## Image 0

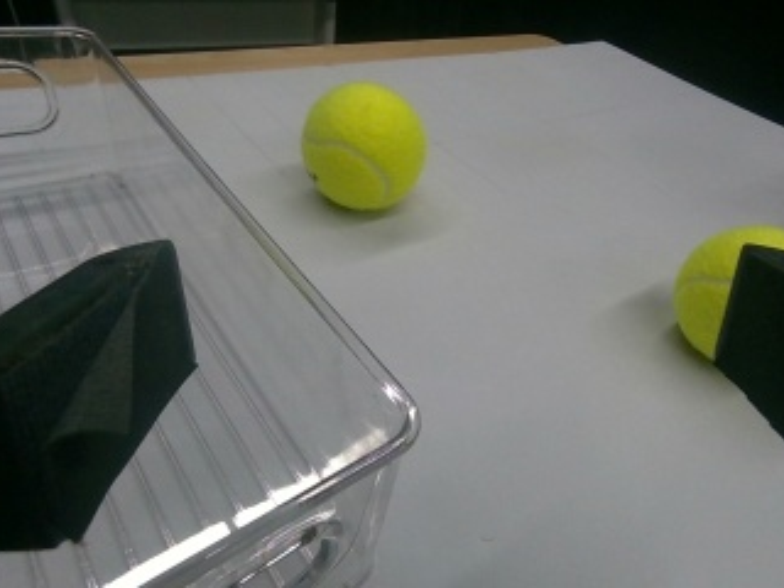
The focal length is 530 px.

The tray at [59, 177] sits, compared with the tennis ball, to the left in the photo.
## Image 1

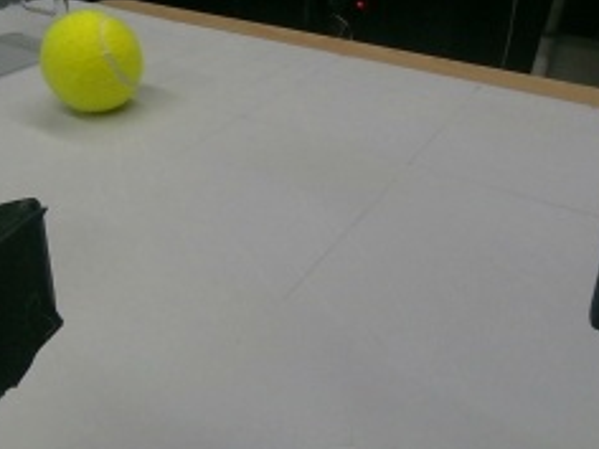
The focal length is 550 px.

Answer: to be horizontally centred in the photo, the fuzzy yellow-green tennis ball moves right.
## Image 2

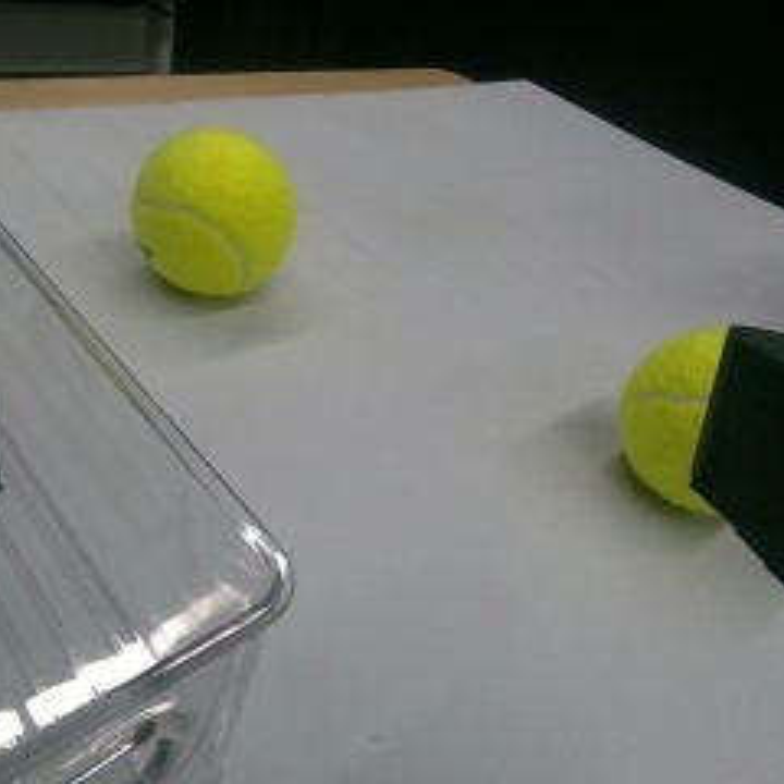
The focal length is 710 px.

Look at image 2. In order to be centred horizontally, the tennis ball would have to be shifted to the right.
